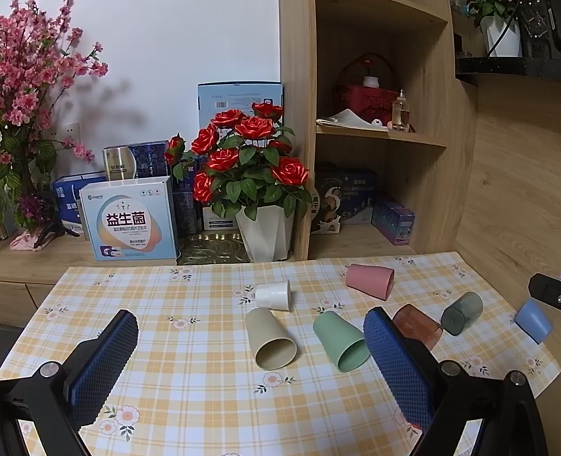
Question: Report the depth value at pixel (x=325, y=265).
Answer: 0.743 m

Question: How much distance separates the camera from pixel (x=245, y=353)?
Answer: 0.459 m

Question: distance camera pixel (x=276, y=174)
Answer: 0.583 m

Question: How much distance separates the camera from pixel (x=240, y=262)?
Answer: 0.788 m

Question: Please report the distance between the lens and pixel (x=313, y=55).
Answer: 0.539 m

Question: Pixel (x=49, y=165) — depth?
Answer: 0.810 m

